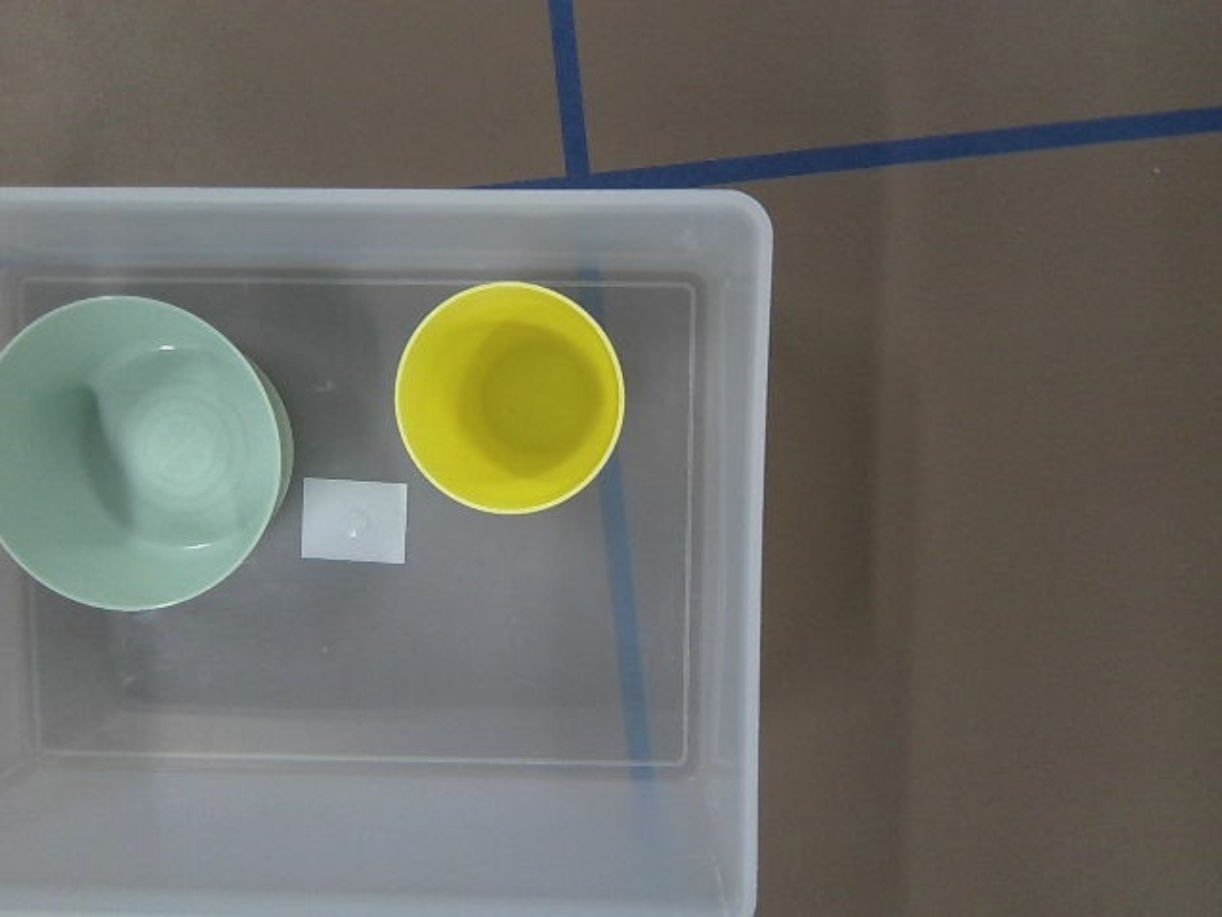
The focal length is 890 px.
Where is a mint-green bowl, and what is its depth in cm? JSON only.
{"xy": [140, 447], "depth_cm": 38.5}
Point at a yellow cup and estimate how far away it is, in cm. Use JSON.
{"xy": [512, 396], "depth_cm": 38.0}
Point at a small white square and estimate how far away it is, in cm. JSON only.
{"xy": [358, 520], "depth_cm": 38.6}
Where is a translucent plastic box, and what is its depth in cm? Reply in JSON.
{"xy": [737, 575], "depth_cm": 29.8}
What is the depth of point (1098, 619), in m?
0.385
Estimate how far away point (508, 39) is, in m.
0.370
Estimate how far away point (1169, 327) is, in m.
0.375
